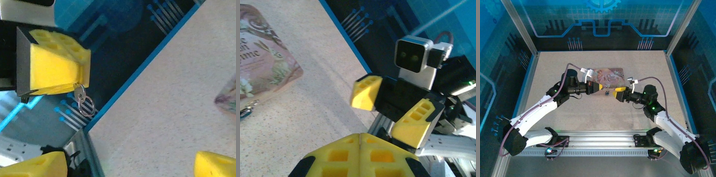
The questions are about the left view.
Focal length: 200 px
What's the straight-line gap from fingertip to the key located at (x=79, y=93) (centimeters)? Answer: 7.7 centimetres
